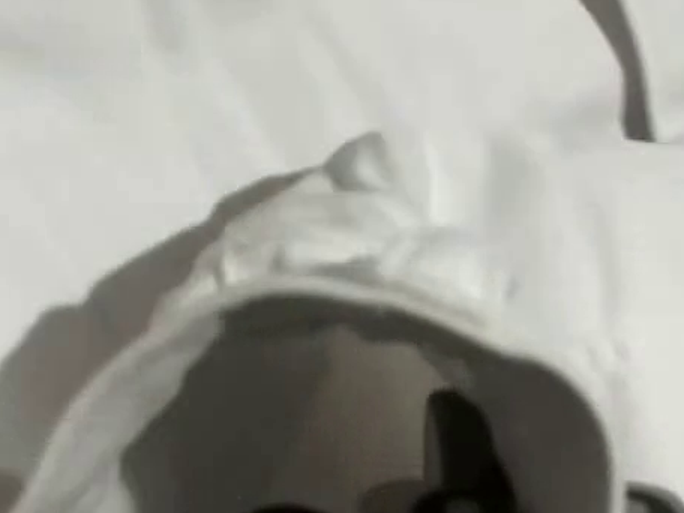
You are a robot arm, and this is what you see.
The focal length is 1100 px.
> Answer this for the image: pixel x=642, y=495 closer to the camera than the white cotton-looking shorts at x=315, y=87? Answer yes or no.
Yes.
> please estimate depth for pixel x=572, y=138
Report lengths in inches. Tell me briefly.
Looking through the camera, pixel x=572, y=138 is about 11.2 inches away.
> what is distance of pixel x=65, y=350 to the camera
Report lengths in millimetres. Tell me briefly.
The z-distance from the camera to pixel x=65, y=350 is 207 millimetres.
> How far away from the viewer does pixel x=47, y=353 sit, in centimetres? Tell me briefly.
Relative to the camera, pixel x=47, y=353 sits at a depth of 20.5 centimetres.
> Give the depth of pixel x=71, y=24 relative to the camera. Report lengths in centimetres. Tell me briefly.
Pixel x=71, y=24 has a depth from the camera of 22.1 centimetres.
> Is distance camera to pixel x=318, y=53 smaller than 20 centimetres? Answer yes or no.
No.
